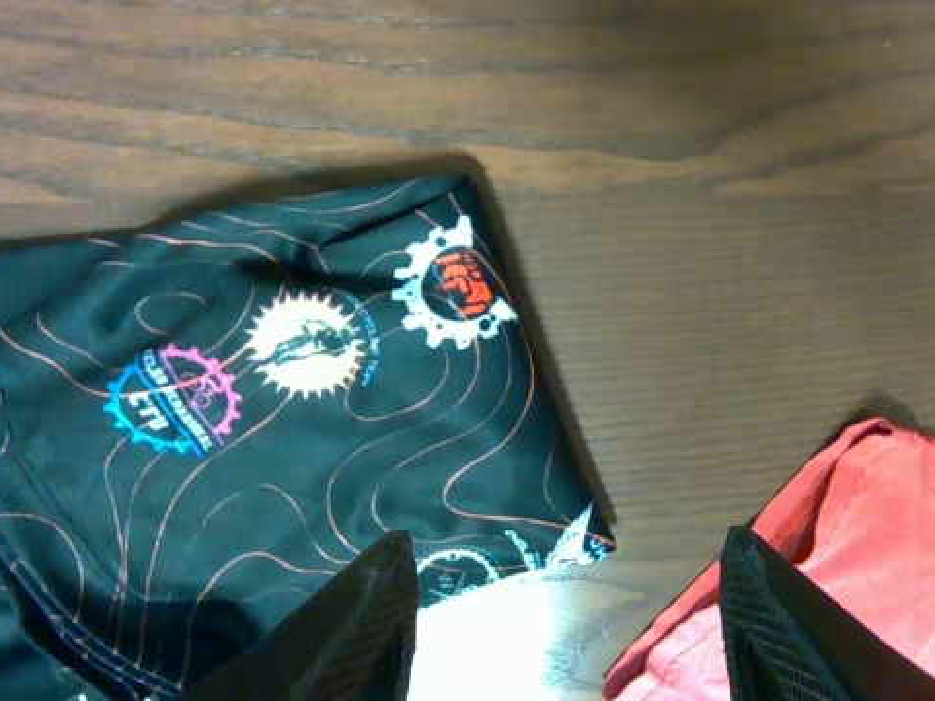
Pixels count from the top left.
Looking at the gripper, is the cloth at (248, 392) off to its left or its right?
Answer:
left
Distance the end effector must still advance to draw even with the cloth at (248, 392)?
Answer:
about 0.143 m
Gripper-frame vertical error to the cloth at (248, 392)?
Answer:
down: 0.046 m
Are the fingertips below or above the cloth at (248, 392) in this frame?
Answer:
below
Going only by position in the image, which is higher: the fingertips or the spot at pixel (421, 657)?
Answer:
the fingertips
